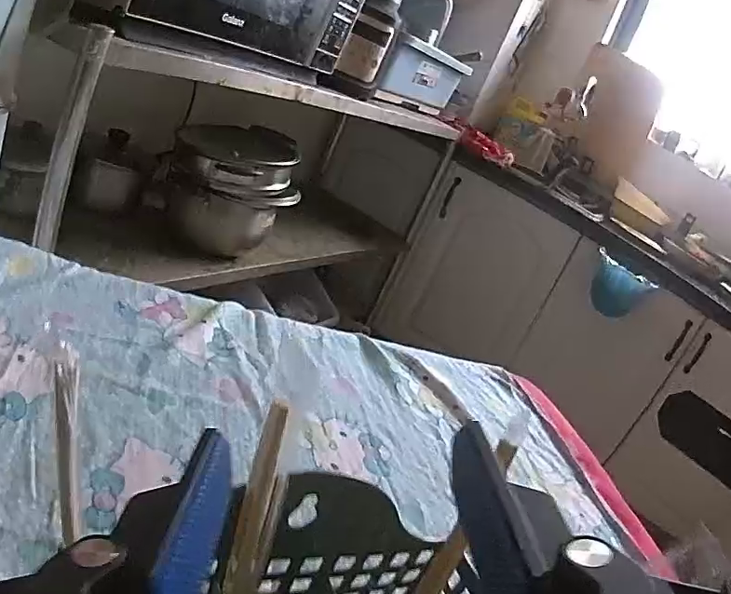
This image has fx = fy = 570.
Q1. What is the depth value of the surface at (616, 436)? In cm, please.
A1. 145.5 cm

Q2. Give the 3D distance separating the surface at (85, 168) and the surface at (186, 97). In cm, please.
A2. 34.0 cm

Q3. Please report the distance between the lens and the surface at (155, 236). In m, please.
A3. 0.962 m

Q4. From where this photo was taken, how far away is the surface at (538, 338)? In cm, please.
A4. 152.7 cm

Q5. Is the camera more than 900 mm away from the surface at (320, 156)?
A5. yes

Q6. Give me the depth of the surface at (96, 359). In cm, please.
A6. 42.3 cm

